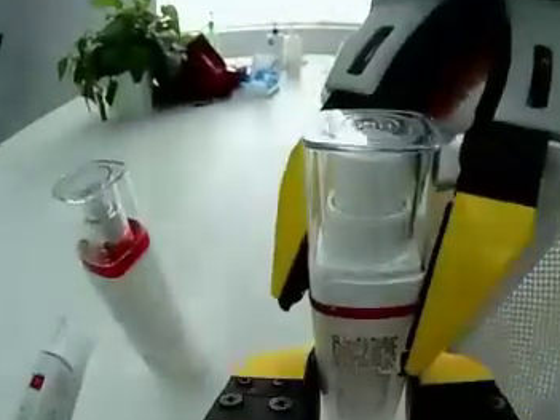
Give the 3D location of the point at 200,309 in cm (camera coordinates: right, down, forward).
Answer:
(-7.5, 8.8, 29.3)

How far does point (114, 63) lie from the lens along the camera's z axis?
0.701 m

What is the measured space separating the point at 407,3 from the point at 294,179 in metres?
0.084

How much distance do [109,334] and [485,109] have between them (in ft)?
1.061

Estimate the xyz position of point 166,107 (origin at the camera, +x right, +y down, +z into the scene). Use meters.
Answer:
(-0.332, -0.278, 0.892)

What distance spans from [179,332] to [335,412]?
0.472 feet

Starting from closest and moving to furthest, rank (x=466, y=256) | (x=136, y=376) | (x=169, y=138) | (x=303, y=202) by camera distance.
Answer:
(x=466, y=256) < (x=303, y=202) < (x=136, y=376) < (x=169, y=138)

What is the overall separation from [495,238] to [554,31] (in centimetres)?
7.6

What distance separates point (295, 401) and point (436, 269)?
0.163 feet

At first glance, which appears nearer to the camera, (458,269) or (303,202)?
(458,269)

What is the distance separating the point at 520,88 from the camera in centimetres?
7.3

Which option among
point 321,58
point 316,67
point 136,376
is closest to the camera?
point 136,376

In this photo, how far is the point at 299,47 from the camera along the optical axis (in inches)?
53.97

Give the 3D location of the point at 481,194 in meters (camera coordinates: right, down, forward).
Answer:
(0.048, -0.004, 0.070)

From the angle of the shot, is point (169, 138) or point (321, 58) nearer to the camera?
point (169, 138)

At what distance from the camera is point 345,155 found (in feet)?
0.199

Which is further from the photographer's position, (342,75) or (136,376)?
(136,376)

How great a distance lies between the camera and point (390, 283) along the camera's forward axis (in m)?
0.066

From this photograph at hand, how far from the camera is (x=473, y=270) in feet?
0.219

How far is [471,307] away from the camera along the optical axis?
6.6cm

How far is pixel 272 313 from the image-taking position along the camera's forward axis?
0.932 feet

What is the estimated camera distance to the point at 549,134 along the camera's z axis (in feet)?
0.213

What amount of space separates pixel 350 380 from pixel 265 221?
12.69 inches
